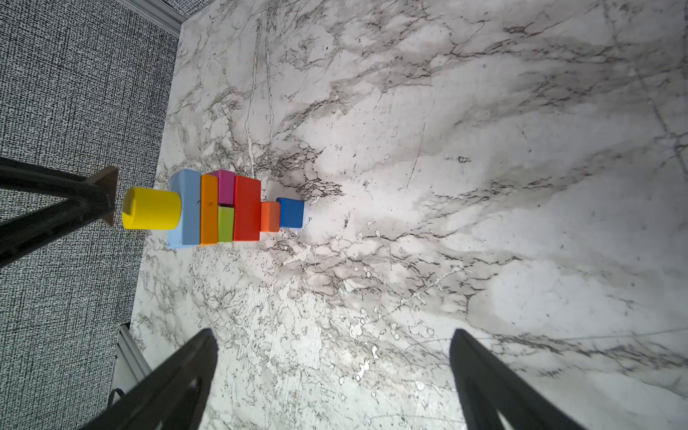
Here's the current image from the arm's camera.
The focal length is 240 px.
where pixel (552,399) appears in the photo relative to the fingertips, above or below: below
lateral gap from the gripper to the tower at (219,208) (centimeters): left 10.1
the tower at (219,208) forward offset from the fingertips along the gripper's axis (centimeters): 13.4
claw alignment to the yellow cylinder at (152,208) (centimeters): left 13.4, up 0.5
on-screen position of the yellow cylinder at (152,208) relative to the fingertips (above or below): above
